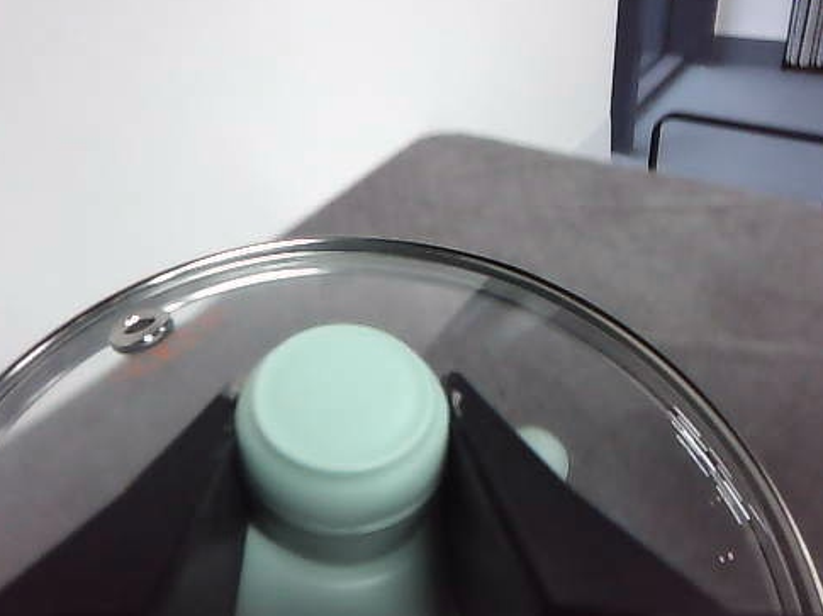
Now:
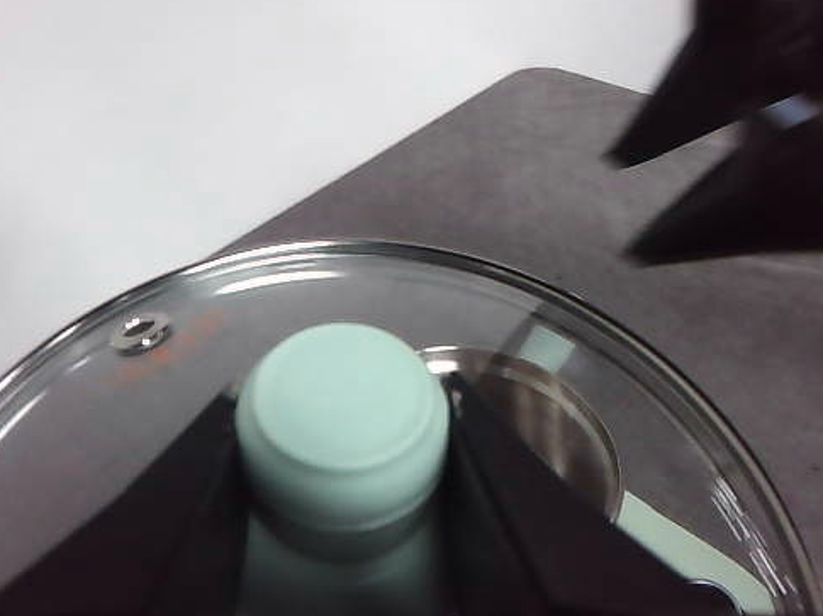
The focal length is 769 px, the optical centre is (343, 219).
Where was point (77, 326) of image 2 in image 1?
moved
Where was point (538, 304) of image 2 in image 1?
moved
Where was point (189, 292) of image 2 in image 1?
moved
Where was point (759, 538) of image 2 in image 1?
moved
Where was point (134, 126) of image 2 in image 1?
out of view
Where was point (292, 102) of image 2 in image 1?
[147, 188]
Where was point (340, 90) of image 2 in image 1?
[210, 170]
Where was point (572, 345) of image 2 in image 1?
moved
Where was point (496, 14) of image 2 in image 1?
[391, 75]
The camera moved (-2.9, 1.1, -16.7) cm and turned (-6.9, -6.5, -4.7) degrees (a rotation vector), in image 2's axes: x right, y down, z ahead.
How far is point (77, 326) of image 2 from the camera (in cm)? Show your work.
Match in image 1: it moved, so can't triangulate
Depth by eye ≈ 16.9 cm
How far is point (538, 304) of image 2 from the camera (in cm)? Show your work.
Match in image 1: it moved, so can't triangulate
Depth by eye ≈ 17.6 cm
